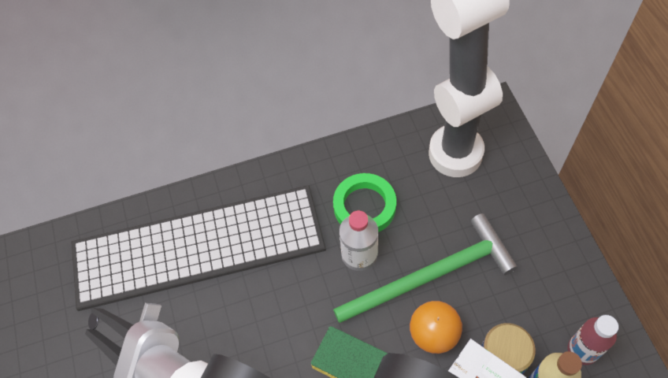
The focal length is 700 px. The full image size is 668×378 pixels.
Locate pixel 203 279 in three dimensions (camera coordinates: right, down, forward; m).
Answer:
(-0.224, 0.156, 1.211)

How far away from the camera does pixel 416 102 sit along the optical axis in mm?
2401

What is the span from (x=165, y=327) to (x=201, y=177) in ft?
1.752

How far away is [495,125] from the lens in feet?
4.393

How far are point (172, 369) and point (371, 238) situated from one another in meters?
0.456

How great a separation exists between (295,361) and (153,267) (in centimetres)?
29.7

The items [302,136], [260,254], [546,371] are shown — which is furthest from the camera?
[302,136]

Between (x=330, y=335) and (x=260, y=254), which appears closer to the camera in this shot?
(x=330, y=335)

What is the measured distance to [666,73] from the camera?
1316 millimetres

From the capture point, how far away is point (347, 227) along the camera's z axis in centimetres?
112.2

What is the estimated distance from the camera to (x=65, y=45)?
8.495ft

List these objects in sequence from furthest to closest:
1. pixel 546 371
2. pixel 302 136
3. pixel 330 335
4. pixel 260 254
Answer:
pixel 302 136 > pixel 260 254 > pixel 330 335 > pixel 546 371

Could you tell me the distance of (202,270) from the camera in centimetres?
120.7

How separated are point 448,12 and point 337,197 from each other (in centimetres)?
40.7

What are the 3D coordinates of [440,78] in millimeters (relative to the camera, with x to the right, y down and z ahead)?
(370, -384, 2444)

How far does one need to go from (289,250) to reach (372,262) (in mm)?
146

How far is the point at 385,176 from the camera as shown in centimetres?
129.8

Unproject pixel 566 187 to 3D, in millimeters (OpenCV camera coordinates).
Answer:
(621, -5, 1880)

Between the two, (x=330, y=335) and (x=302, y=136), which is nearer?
(x=330, y=335)

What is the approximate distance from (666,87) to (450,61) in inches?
20.23

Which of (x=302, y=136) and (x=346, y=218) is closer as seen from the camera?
(x=346, y=218)

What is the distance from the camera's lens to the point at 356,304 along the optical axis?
1.158 meters

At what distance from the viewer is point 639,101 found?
143.1 centimetres
